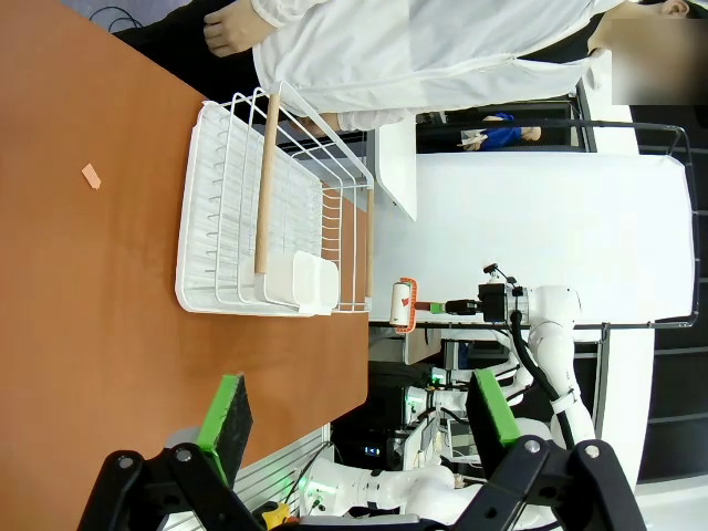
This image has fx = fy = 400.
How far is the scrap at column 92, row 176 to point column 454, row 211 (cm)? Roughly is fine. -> Approximately 164 centimetres.
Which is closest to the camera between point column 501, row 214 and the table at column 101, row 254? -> Closer: the table at column 101, row 254
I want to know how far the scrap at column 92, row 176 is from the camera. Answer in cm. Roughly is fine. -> The depth is 35 centimetres.
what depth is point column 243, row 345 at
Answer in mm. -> Somewhere near 617 millimetres.
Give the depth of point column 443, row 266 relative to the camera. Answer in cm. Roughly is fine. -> Around 181 centimetres.
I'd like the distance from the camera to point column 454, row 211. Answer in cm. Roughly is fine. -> 181 centimetres.
